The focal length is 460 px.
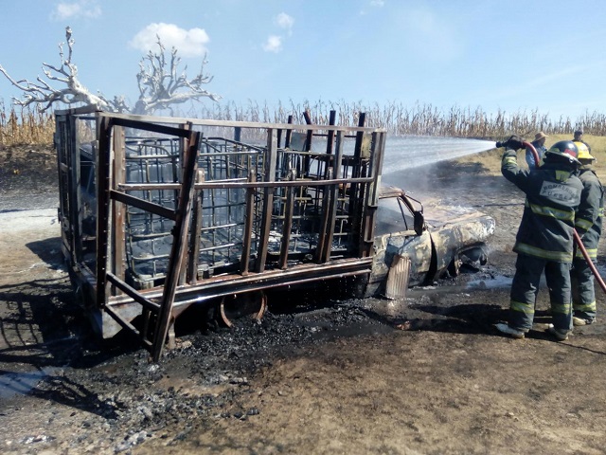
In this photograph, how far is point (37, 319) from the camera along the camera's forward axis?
4.95 m

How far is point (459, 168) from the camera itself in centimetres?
1786

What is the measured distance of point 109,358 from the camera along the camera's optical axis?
4.23m

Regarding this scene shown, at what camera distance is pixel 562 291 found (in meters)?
4.94

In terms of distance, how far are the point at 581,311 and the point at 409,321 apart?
210 cm

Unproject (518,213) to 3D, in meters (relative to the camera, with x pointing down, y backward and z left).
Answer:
(-0.33, -11.05, -5.18)

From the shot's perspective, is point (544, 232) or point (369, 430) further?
point (544, 232)

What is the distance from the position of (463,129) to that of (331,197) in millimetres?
21585

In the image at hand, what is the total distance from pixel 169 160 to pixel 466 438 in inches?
184

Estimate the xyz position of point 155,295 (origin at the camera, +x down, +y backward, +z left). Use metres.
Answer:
(0.59, -3.99, 1.28)

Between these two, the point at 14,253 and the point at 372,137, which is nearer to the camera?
the point at 372,137

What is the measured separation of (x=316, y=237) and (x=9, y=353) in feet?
11.0

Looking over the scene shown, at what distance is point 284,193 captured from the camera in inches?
213

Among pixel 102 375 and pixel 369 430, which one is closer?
pixel 369 430

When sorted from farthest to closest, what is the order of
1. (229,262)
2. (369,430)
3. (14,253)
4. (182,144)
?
(14,253), (229,262), (182,144), (369,430)

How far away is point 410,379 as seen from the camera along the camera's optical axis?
395 centimetres

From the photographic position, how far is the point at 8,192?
12617 mm

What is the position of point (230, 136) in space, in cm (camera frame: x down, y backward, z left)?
(-405, -2058, 324)

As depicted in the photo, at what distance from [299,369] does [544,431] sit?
194cm

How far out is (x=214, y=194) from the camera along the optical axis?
483 centimetres

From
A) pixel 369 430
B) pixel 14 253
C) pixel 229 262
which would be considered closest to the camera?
pixel 369 430

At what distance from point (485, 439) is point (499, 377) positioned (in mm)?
1039

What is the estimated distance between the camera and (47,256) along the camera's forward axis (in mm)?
6922
